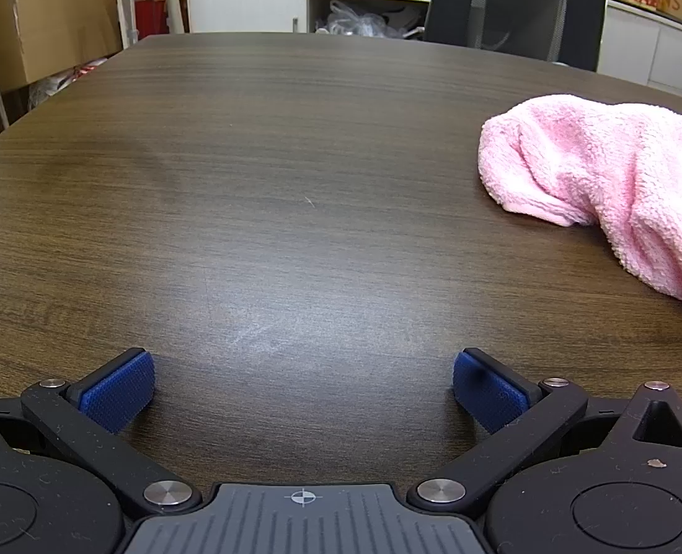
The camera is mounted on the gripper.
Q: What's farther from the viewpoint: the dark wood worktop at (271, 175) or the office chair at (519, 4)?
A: Between the dark wood worktop at (271, 175) and the office chair at (519, 4), the greater distance from the camera belongs to the office chair.
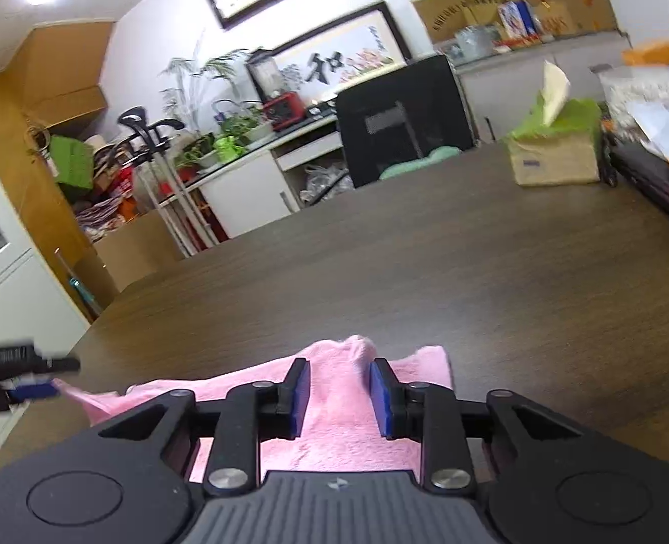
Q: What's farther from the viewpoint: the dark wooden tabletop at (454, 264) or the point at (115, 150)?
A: Between the dark wooden tabletop at (454, 264) and the point at (115, 150), the greater distance from the camera belongs to the point at (115, 150).
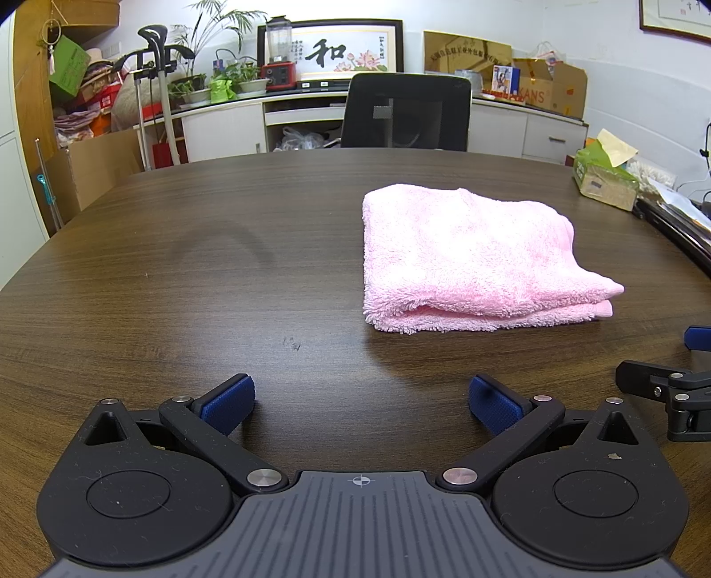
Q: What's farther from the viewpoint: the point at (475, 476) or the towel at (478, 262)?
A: Between the point at (475, 476) and the towel at (478, 262), the greater distance from the camera belongs to the towel at (478, 262).
